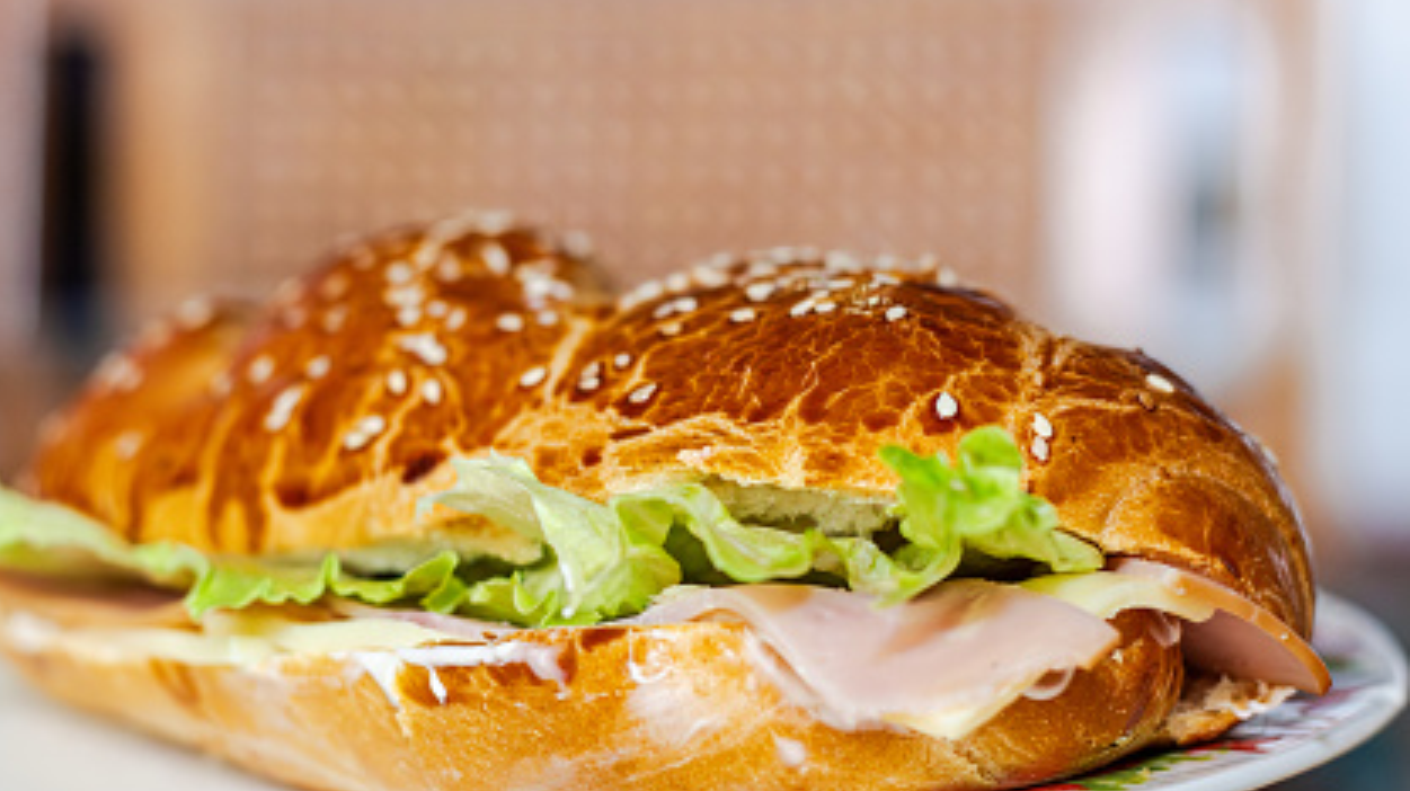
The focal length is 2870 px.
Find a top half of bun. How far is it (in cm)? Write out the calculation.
Location: (640, 400)
Edge pixels: (92, 380), (1269, 461)
Span in pixels = √((1269 − 92)² + (461 − 380)²) = 1180 px
True span ≈ 15.0 cm
Distance = focal length × true span ÷ span in pixels = 2870 × 15.0 ÷ 1180 = 36.5 cm
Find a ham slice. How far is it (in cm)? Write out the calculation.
Location: (907, 647)
Edge pixels: (633, 620), (1110, 650)
Span in pixels = √((1110 − 633)² + (650 − 620)²) = 478 px
True span ≈ 5.3 cm
Distance = focal length × true span ÷ span in pixels = 2870 × 5.3 ÷ 478 = 31.8 cm
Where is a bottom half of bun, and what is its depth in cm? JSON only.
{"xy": [613, 728], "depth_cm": 33.1}
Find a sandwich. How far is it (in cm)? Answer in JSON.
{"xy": [627, 539], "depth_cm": 33.6}
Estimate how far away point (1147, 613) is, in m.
0.327
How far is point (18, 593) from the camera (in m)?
0.437
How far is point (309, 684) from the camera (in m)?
0.366
